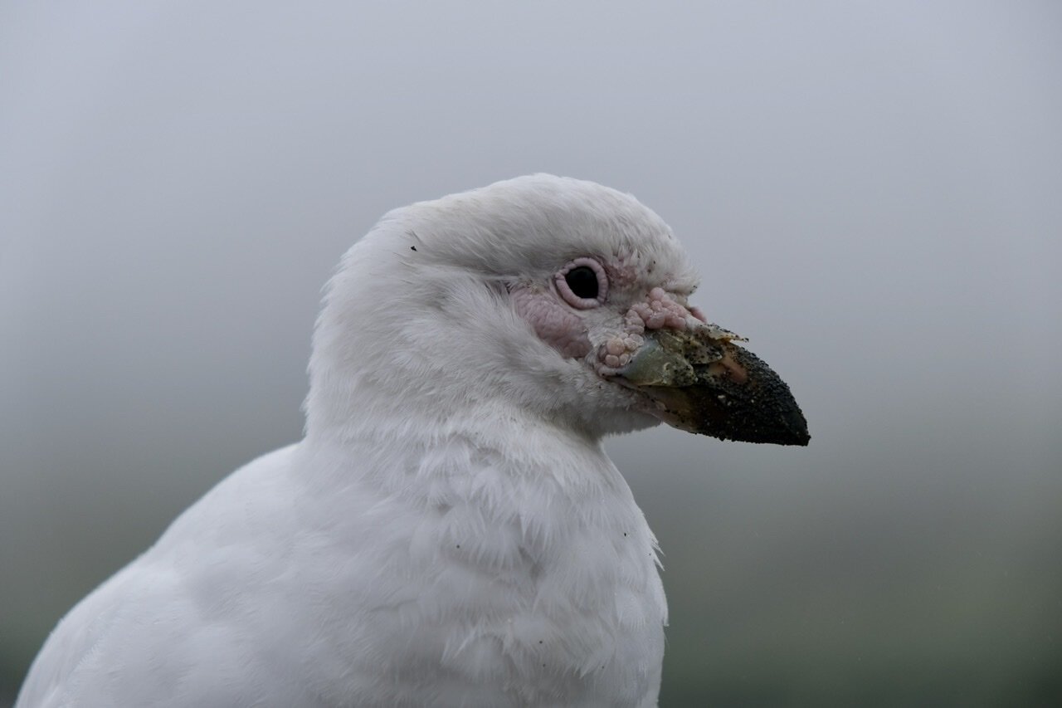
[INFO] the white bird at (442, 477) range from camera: 23.5 centimetres
